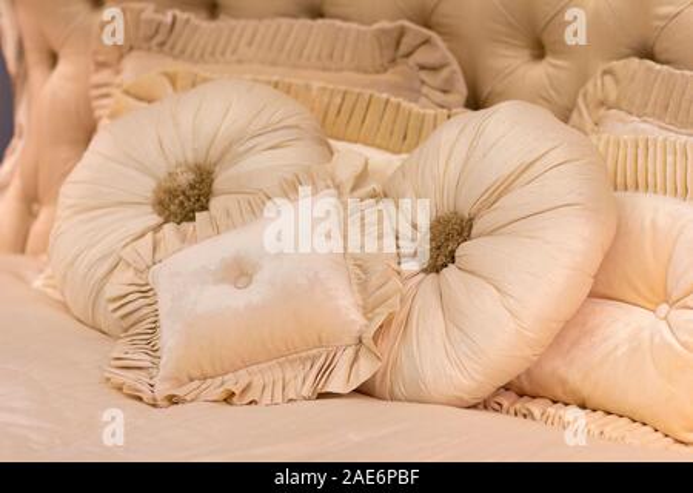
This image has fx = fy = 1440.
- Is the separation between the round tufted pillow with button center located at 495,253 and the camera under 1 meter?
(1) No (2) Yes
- (1) No
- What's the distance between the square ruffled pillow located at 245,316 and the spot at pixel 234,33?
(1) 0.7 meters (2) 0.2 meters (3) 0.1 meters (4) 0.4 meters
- (1) 0.7 meters
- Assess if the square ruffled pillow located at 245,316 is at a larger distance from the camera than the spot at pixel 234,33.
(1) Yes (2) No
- (2) No
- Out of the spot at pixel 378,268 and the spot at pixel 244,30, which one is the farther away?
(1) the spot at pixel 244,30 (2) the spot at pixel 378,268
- (1) the spot at pixel 244,30
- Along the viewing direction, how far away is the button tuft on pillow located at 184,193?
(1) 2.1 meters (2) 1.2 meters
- (1) 2.1 meters
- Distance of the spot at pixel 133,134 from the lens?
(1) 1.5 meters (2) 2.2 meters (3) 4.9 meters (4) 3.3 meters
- (2) 2.2 meters
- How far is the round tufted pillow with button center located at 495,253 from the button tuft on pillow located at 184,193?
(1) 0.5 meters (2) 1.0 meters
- (1) 0.5 meters
